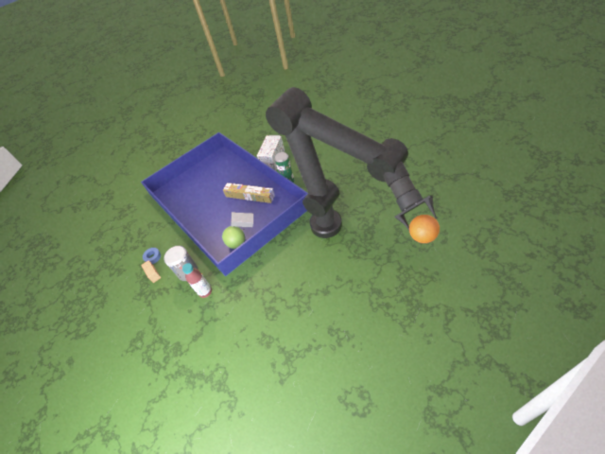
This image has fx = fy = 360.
1. Estimate depth: the spot at [147, 259]. Round it. Use a full sentence.
In camera coordinates, the spot at [147, 259] has a depth of 4 feet.
2. How far into the scene is the can near [284, 165], counting from the camera? Round it. Use a full sentence.
From the viewpoint of this photo, the can near [284, 165] is 4 feet away.
3. Quick one: depth of the box near [270, 150]? Round it. Use a full sentence.
The image puts the box near [270, 150] at a depth of 5 feet.
4. Could you check if the block near [242, 219] is closer to the camera than 6 feet?
yes
5. Which is the closer of the two, the spot at [340, 159] or the spot at [326, 229]? Use a full sentence.
From the camera's viewpoint, the closer of the spot at [340, 159] and the spot at [326, 229] is the spot at [326, 229].
